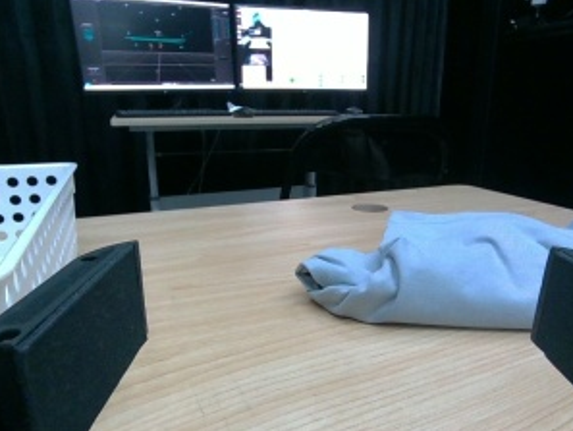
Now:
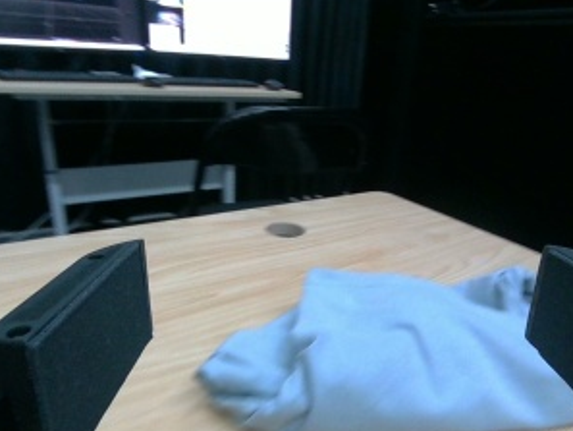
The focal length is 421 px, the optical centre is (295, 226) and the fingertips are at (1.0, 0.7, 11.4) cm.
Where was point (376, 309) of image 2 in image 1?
[455, 232]
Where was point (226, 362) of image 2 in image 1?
[323, 260]
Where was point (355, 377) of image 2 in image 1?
[439, 266]
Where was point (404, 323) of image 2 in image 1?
[482, 237]
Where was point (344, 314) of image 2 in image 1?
[426, 233]
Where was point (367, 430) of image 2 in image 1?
[453, 311]
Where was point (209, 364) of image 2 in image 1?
[308, 261]
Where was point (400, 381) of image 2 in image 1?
[481, 274]
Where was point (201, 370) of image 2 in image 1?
[301, 265]
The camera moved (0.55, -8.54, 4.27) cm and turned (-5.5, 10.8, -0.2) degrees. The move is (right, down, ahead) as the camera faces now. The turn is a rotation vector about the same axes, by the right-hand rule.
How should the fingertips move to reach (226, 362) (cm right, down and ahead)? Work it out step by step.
In image 1: (323, 260)
Lens distortion: small
Corrected for the turn = (323, 260) rotated by (5.5, -10.8, 0.2) degrees = (243, 219)
Disparity in y = 219 - 362 = -143 px
Pixels from centre = 219 - 226 = -7 px
Depth = (focal length · move down - pixels from centre · move ahead) / disparity = (421 · (-8.54) - (-7) · 4.27) / (-143) = (-3595.34 - (-29.89)) / (-143) = -3565.45 / (-143) = 24.9 cm
Right of the camera = (x - centre x) · depth / focal length = (226 - 295) · 24.9 / 421 = -4.1 cm
Down from the camera = (y - centre y) · depth / focal length = (362 - 226) · 24.9 / 421 = 8.0 cm
Offset = (right, down, depth) - fingertips = (-4.1, 8.0, 24.9) - (1.0, 0.7, 11.4) = (-5.1, 7.3, 13.5) cm
Between the fingers? no
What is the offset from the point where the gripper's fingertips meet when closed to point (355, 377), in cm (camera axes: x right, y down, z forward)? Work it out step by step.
In image 1: (439, 266)
Lens distortion: small
Corrected for the turn = (439, 266) rotated by (5.5, -10.8, 0.2) degrees = (354, 225)
Disparity in y = 225 - 377 = -152 px
Pixels from centre = 225 - 226 = -1 px
Depth = (focal length · move down - pixels from centre · move ahead) / disparity = (421 · (-8.54) - (-1) · 4.27) / (-152) = (-3595.34 - (-4.27)) / (-152) = -3591.07 / (-152) = 23.6 cm
Right of the camera = (x - centre x) · depth / focal length = (355 - 295) · 23.6 / 421 = 3.4 cm
Down from the camera = (y - centre y) · depth / focal length = (377 - 226) · 23.6 / 421 = 8.5 cm
Offset = (right, down, depth) - fingertips = (3.4, 8.5, 23.6) - (1.0, 0.7, 11.4) = (2.4, 7.8, 12.2) cm
Between the fingers? no
